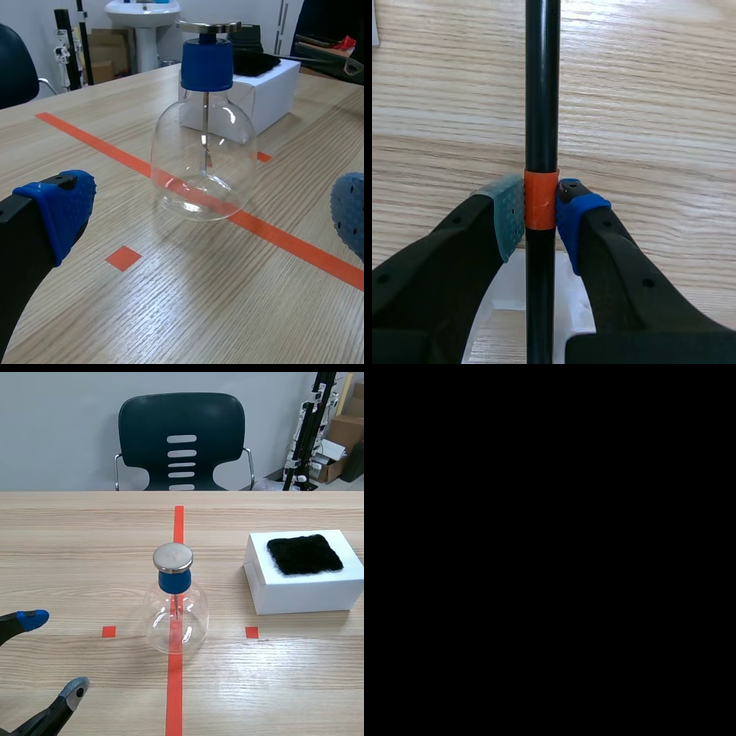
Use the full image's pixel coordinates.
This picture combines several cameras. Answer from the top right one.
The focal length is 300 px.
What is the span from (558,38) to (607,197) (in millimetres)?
104

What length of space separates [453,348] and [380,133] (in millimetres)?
131

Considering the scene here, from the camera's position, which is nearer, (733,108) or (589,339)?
(589,339)

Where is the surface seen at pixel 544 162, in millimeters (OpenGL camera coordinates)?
(-3, 7, -104)

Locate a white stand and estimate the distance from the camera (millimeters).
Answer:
(510, 287), 182 millimeters

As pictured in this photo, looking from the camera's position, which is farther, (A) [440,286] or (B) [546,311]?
(B) [546,311]

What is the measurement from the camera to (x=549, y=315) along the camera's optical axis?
121mm

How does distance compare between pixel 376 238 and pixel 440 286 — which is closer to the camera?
pixel 440 286

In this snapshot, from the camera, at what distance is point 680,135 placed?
0.552 ft

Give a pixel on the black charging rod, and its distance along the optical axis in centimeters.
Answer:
(542, 91), 9.7 centimeters

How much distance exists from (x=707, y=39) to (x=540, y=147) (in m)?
0.121

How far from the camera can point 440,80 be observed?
0.519 feet

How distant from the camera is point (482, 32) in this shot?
0.499 feet

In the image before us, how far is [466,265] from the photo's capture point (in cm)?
8.3

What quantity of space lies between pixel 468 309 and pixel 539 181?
0.152 ft

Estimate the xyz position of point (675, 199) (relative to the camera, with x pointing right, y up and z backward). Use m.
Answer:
(0.075, -0.011, -0.179)

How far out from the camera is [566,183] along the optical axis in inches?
4.32

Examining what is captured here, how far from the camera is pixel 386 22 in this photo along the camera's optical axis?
0.492 feet

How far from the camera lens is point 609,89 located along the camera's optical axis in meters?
0.161
